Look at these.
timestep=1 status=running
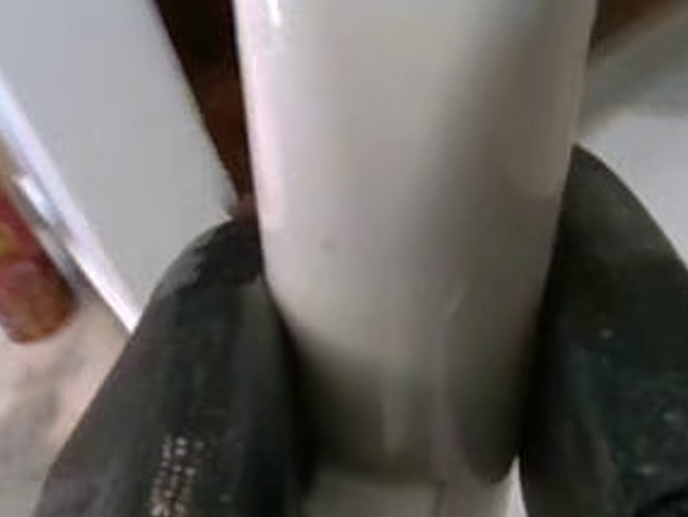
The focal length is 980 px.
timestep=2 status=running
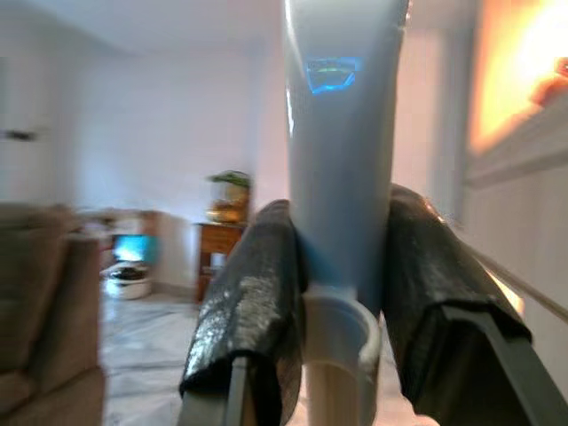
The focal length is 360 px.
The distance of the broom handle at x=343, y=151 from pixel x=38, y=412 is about 1048mm.
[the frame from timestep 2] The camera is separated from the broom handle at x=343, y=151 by 66mm.
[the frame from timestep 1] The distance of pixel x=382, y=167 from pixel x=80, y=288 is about 1205mm.
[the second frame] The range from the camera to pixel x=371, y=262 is 71mm.
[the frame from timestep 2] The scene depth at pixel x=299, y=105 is 68mm.
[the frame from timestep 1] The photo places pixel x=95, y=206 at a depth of 898mm.
